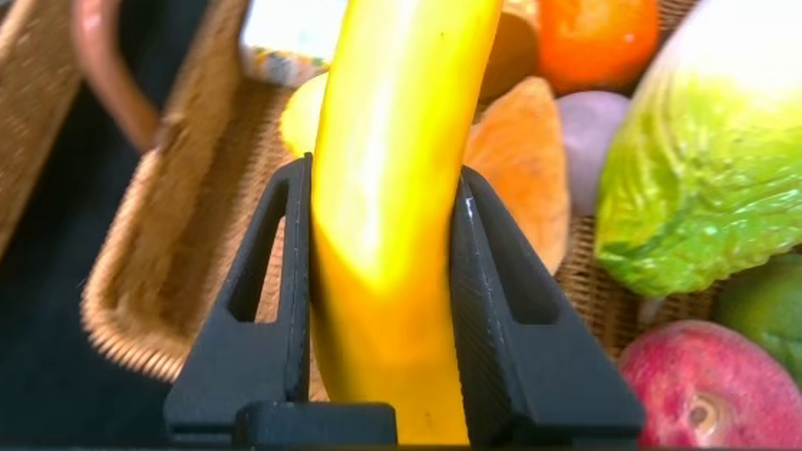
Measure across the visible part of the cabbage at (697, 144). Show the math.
True size ~ 13.1 cm
Endpoints: (697, 3), (697, 290)
Size in pixels = 290 - 3 = 287 px
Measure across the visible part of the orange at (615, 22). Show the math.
True size ~ 6.2 cm
Endpoints: (538, 28), (659, 20)
Size in pixels = sqrt((659 - 538)**2 + (28 - 20)**2) = 121 px
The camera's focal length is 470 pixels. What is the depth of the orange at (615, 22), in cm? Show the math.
Distance from the camera = focal length * true size / size in pixels = 470 * 6.2 / 121 = 24.1 cm
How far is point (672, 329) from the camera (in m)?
0.21
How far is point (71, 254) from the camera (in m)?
0.26
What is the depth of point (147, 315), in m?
0.22
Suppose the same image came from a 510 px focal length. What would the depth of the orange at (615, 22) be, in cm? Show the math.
Distance from the camera = focal length * true size / size in pixels = 510 * 6.2 / 121 = 26.1 cm
